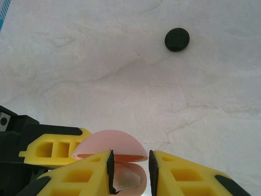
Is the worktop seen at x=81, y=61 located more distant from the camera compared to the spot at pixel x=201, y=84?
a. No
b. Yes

b. Yes

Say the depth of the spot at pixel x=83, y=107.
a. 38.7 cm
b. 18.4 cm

a. 38.7 cm

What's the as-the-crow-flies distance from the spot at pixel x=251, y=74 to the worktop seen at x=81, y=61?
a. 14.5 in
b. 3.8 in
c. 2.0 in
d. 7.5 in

a. 14.5 in

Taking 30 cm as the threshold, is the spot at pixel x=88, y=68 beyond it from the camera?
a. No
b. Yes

b. Yes

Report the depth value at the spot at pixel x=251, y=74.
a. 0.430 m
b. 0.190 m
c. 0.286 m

c. 0.286 m

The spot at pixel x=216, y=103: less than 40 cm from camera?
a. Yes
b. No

a. Yes

